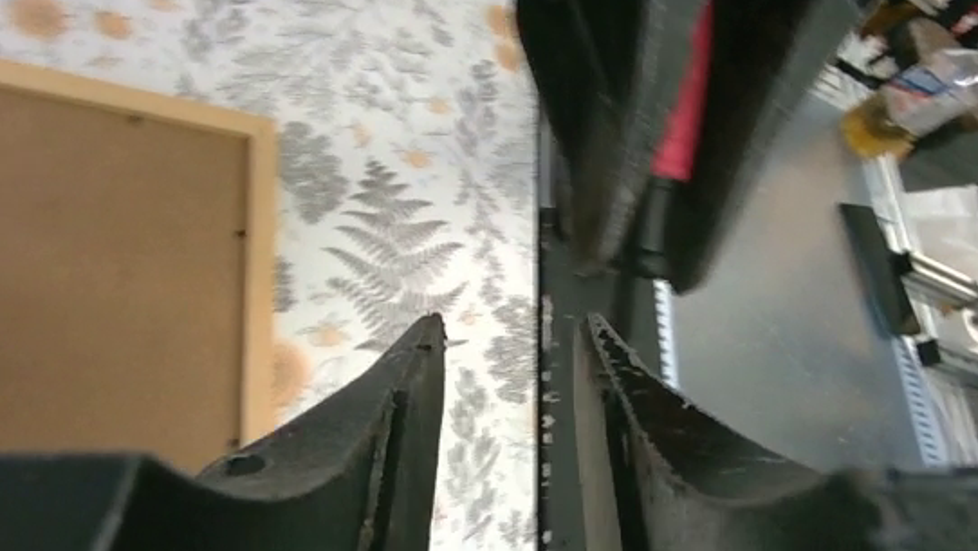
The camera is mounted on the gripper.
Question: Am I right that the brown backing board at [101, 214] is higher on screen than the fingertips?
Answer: yes

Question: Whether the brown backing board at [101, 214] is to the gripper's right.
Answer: no

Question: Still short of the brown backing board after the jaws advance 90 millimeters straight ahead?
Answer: yes

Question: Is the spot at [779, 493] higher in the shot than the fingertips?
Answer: no

